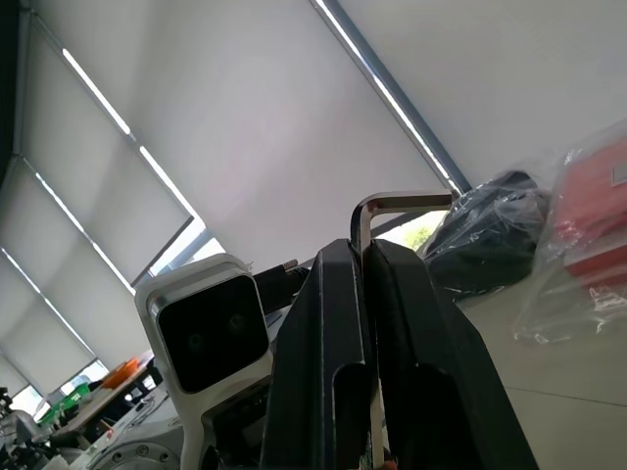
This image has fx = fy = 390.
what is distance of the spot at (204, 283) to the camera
15.4 centimeters
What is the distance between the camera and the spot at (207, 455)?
15.4 centimeters
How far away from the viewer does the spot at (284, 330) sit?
6.9 centimeters
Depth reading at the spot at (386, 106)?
113.7 centimeters
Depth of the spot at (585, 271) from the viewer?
38.5 centimeters
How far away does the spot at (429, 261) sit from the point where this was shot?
58.2 centimeters
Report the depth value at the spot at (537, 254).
49.0 centimeters
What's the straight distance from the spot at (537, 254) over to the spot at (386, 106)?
76.5 centimeters
